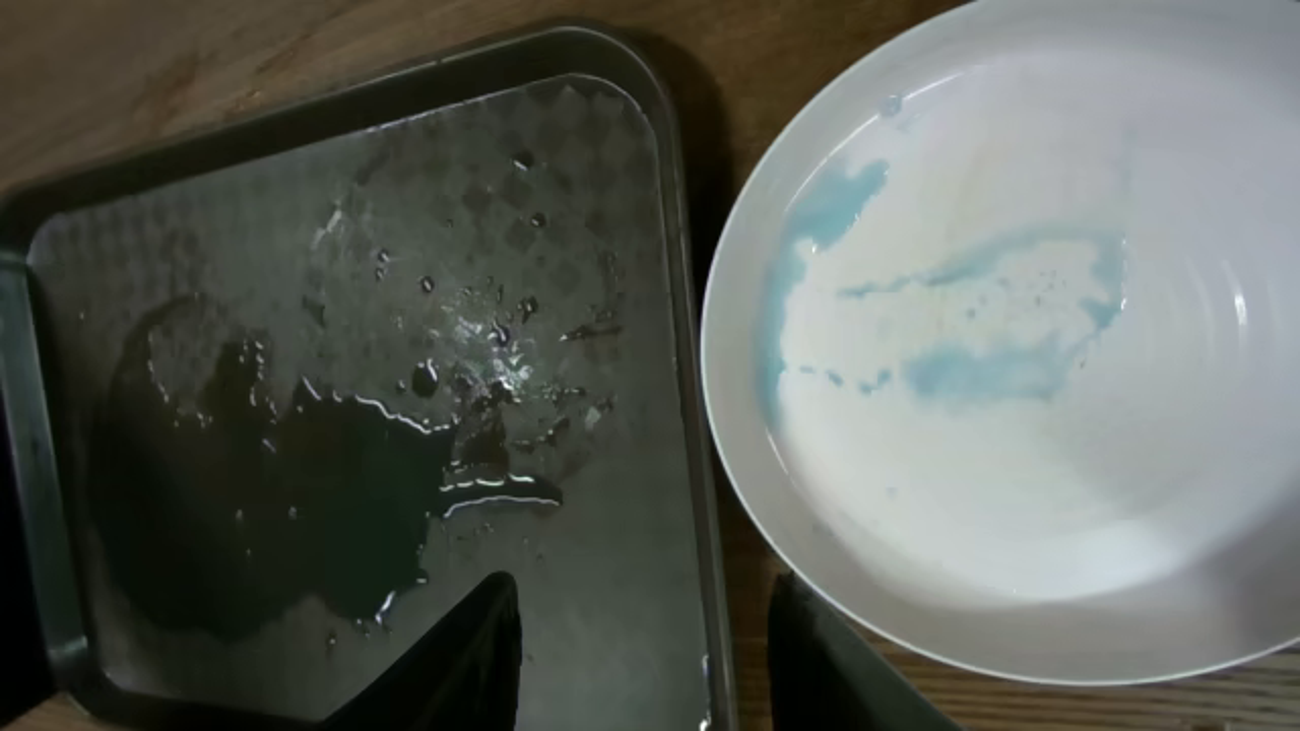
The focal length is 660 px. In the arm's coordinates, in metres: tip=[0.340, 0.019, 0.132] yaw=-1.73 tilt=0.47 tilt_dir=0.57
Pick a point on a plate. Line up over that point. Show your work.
Plate: pixel (1004, 336)
Going straight down, the gripper lands at: (774, 438)
Gap right in the picture ≈ 0.067 m
Gap up in the picture ≈ 0.035 m
Picture right, in the arm's axes = (cos(yaw), sin(yaw)) = (cos(-1.73), sin(-1.73)) = (-0.159, -0.987)
Picture up, in the arm's axes = (-sin(yaw), cos(yaw)) = (0.987, -0.159)
Move = gap right × picture right + gap up × picture up = 0.067 × (-0.159, -0.987) + 0.035 × (0.987, -0.159) = (0.024, -0.072) m
Goal = tip + move = (0.340, 0.019) + (0.024, -0.072) = (0.364, -0.053) m
Length of the move = √(0.024² + (-0.072)²) = 0.076 m
Lined up to begin with (within 0.02 m)? 0.076 ≥ 0.02, so no
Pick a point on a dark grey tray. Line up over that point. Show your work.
Dark grey tray: pixel (258, 486)
Going straight down, the gripper lands at: (774, 438)
Gap right in the picture ≈ -0.248 m
Gap up in the picture ≈ -0.044 m
Picture right, in the arm's axes = (cos(yaw), sin(yaw)) = (cos(-1.73), sin(-1.73)) = (-0.159, -0.987)
Picture up, in the arm's axes = (-sin(yaw), cos(yaw)) = (0.987, -0.159)
Move = gap right × picture right + gap up × picture up = -0.248 × (-0.159, -0.987) + (-0.044) × (0.987, -0.159) = (-0.004, 0.252) m
Goal = tip + move = (0.340, 0.019) + (-0.004, 0.252) = (0.336, 0.271) m
Length of the move = √((-0.004)² + 0.252²) = 0.252 m
Lined up to begin with (within 0.02 m)? 0.252 ≥ 0.02, so no
